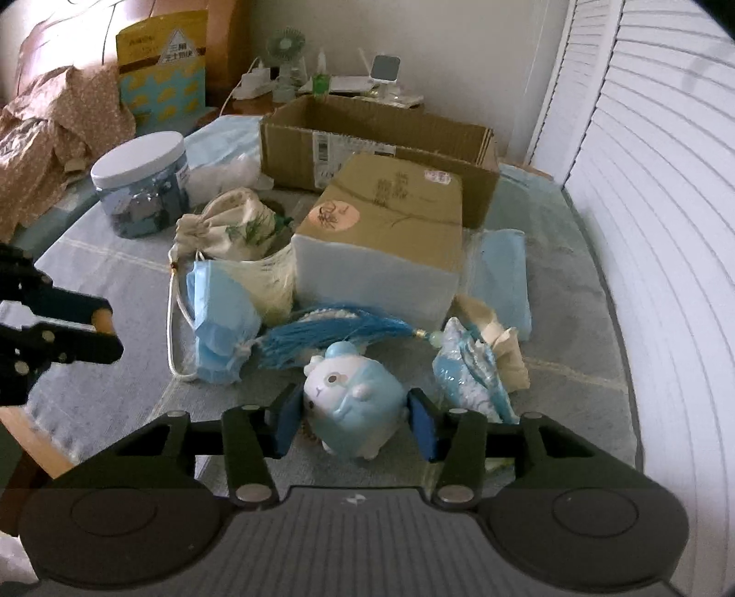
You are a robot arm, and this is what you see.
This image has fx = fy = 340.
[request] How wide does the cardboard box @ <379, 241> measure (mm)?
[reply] 93 mm or so.
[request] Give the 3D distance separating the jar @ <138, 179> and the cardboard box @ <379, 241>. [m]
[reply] Approximately 0.215 m.
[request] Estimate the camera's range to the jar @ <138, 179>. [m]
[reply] The camera is 0.231 m from the jar @ <138, 179>.
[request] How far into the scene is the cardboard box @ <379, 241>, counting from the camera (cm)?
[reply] Maybe 18.3 cm.
